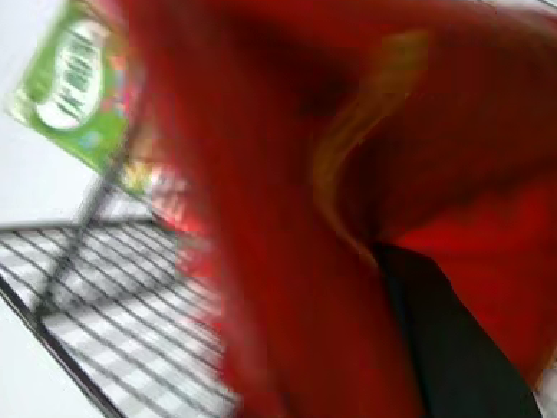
Relative to the camera, the surface at (x=402, y=358) sits at a depth of 6.5cm.
From the look of it, the surface at (x=550, y=239) is 11.8cm from the camera.
In this photo, of the surface at (x=540, y=246) and the surface at (x=432, y=397), the more distant one is the surface at (x=540, y=246).
